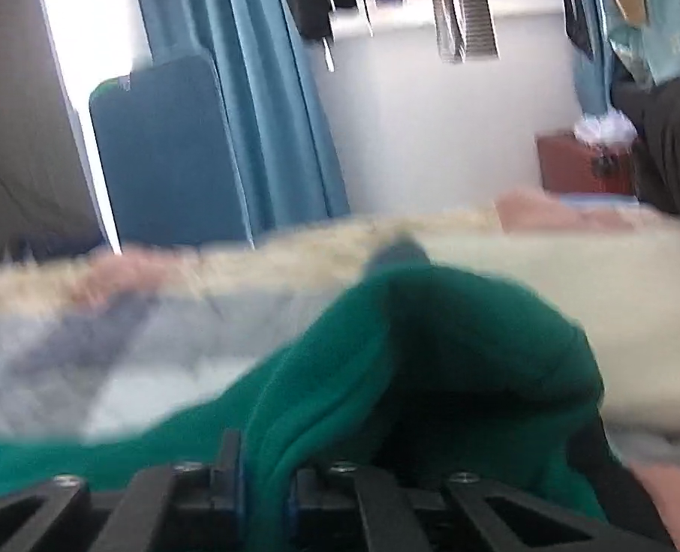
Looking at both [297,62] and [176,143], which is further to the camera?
[297,62]

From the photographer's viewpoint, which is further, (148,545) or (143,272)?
(143,272)

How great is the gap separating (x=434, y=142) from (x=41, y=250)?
66.73 inches

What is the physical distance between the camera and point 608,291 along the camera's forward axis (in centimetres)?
40.0

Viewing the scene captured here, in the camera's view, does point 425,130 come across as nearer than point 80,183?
No

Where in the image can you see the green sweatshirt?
(438, 370)

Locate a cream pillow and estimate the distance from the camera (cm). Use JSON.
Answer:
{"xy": [663, 325], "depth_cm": 34.3}

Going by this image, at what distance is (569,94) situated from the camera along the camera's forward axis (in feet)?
7.72

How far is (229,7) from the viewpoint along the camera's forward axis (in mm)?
2242

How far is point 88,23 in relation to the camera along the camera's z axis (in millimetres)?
1667

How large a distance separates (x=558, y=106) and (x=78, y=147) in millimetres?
2026

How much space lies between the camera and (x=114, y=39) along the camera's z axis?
6.156ft

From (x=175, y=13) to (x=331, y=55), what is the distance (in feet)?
2.38

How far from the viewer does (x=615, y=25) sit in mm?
1472

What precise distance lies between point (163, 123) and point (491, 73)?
154.9cm

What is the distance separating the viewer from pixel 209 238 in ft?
4.97

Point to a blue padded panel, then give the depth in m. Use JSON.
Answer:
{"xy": [168, 145], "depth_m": 1.470}

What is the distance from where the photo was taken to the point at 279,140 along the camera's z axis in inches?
92.48

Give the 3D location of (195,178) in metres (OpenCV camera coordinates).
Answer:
(-0.391, -0.271, 1.484)

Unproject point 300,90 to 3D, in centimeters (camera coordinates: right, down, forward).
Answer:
(-15.4, -80.6, 232.8)
